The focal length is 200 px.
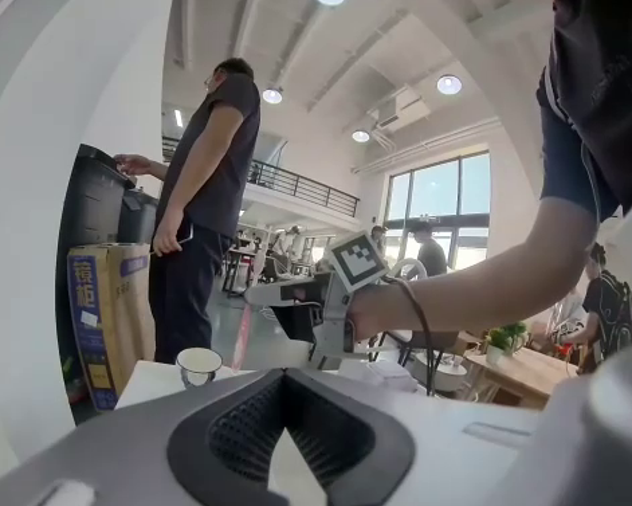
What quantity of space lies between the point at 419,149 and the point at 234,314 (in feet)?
19.415

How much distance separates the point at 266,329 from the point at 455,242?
4748 mm

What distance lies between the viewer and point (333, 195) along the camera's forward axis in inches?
262.11

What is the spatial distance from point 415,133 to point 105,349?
674.1 cm

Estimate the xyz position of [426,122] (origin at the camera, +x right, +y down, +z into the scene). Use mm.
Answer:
(2939, -3427, 4696)

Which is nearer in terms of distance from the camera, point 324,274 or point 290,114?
point 324,274

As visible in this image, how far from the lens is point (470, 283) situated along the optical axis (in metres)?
0.217

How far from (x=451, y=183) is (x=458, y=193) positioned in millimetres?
386

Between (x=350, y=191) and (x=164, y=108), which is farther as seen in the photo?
(x=350, y=191)

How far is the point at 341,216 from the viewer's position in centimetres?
665.1

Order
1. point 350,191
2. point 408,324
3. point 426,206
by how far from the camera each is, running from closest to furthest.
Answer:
point 408,324, point 426,206, point 350,191

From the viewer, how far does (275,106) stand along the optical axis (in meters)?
5.156

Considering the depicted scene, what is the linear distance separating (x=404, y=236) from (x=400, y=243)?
22.4cm

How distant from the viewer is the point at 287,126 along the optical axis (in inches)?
217.31

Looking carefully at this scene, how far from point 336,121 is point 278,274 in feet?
17.912

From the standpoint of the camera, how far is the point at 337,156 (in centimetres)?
635.6

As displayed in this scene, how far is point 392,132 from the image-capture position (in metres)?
5.530

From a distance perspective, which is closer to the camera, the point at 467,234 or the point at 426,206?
the point at 467,234

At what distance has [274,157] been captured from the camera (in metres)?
5.788

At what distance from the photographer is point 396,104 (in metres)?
4.145

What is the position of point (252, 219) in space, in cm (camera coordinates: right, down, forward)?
(-191.9, -106.2, 602.9)

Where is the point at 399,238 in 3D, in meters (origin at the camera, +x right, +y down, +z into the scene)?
(2.453, -0.456, 5.898)

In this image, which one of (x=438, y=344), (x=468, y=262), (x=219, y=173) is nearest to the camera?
(x=219, y=173)
